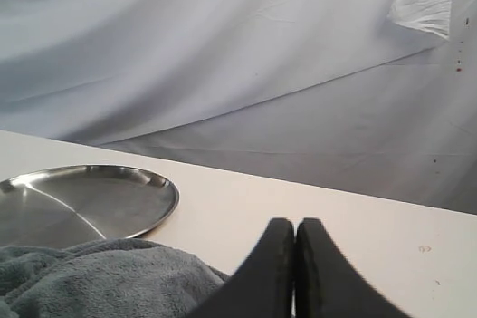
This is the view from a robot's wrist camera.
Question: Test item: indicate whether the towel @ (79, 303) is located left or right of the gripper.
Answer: left

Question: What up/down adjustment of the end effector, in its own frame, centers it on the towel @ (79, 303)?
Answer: down: 122 mm

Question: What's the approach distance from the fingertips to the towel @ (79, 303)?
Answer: approx. 139 mm

